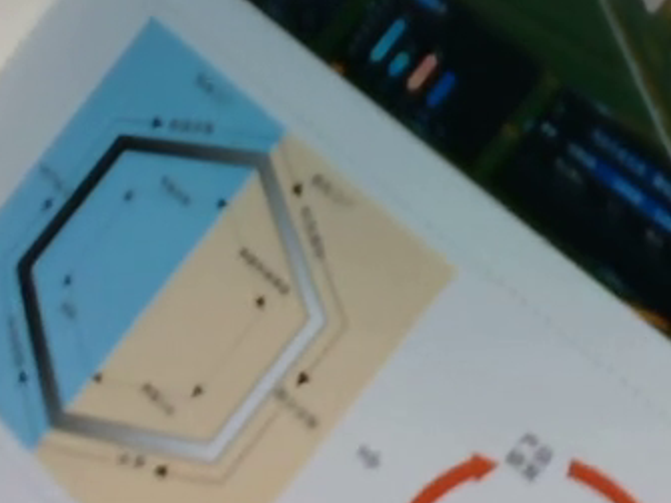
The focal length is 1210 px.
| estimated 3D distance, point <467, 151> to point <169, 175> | 0.05 meters. |
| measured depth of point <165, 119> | 0.19 meters. |
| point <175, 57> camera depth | 0.19 meters. |
